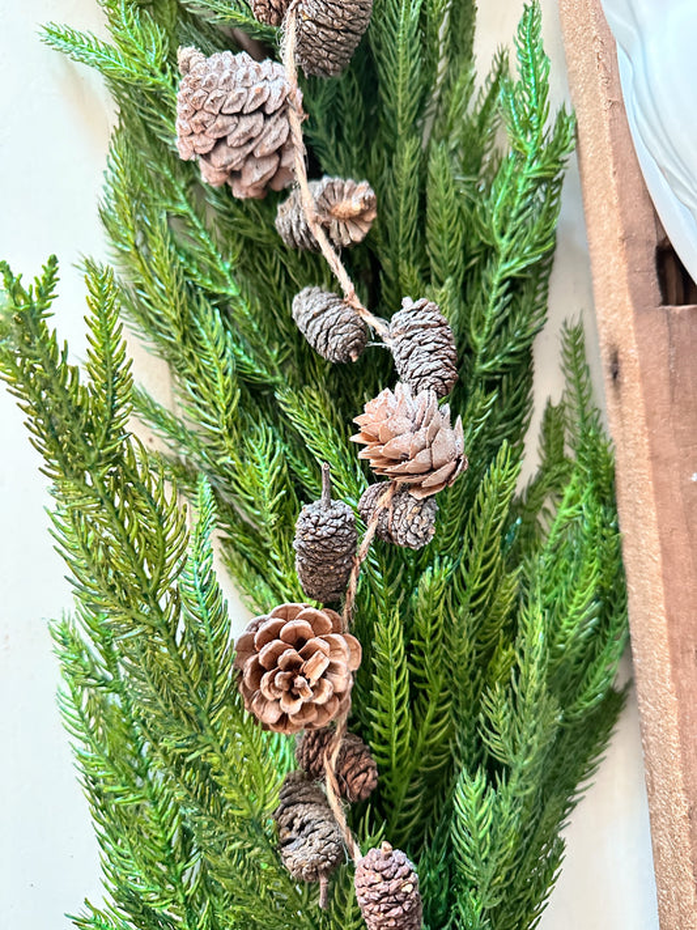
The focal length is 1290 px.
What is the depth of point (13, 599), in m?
0.489
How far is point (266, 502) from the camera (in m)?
0.466
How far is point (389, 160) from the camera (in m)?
0.501
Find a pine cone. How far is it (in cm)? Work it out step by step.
Location: (234, 120)
Edge pixels: (195, 49), (264, 195)
Apparent size = √((264 - 195)² + (195 - 49)²) = 161 px
True size ≈ 5.6 cm
Depth = focal length × true size / apparent size = 1290 × 5.6 / 161 = 44.9 cm
